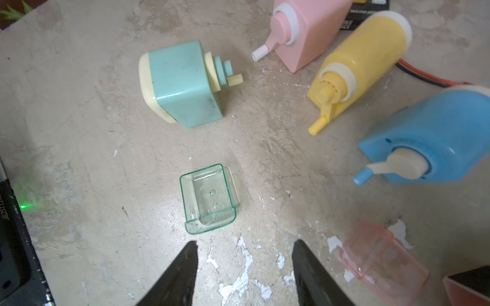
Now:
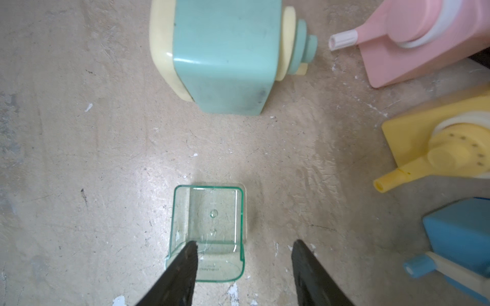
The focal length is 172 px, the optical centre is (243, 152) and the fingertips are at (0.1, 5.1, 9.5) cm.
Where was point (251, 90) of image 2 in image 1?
[203, 100]
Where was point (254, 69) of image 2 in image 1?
[198, 88]
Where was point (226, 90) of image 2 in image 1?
[190, 106]
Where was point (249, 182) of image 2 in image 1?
[230, 163]
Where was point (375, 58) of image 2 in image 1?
[284, 55]
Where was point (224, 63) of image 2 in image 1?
[182, 91]
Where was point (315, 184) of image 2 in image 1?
[275, 149]
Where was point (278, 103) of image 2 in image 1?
[234, 105]
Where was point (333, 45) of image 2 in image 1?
[255, 58]
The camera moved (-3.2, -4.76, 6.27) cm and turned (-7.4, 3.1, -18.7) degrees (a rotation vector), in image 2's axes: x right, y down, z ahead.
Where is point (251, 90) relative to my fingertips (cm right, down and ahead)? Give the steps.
Same point in image 1: (203, 100)
Lens distortion: small
Corrected for the turn = (203, 100) rotated by (7.4, -3.1, 18.7) degrees = (215, 62)
Disparity in x = 215 - 251 = -36 px
Pixels from centre = 215 - 243 = -28 px
Depth = (focal length * move right - pixels from centre * move ahead) / disparity = (172 * (-3.2) - (-28) * 6.27) / (-36) = (-550.4 - (-175.56)) / (-36) = -374.84 / (-36) = 10.4 cm
Right of the camera ~ 0.5 cm
Down from the camera ~ -3.5 cm
Offset = (right, down, depth) - fingertips = (0.5, -3.5, 10.4) - (0.1, 5.1, 9.5) = (0.4, -8.6, 0.9) cm
Would closing now pinch that exact spot? no
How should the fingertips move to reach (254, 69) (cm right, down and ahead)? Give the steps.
Same point in image 1: (198, 88)
Lens distortion: small
Corrected for the turn = (198, 88) rotated by (7.4, -3.1, 18.7) degrees = (213, 47)
Disparity in x = 213 - 254 = -41 px
Pixels from centre = 213 - 243 = -30 px
Depth = (focal length * move right - pixels from centre * move ahead) / disparity = (172 * (-3.2) - (-30) * 6.27) / (-41) = (-550.4 - (-188.1)) / (-41) = -362.3 / (-41) = 8.8 cm
Right of the camera ~ 0.6 cm
Down from the camera ~ -4.0 cm
Offset = (right, down, depth) - fingertips = (0.6, -4.0, 8.8) - (0.1, 5.1, 9.5) = (0.5, -9.1, -0.7) cm
Would closing now pinch that exact spot? no
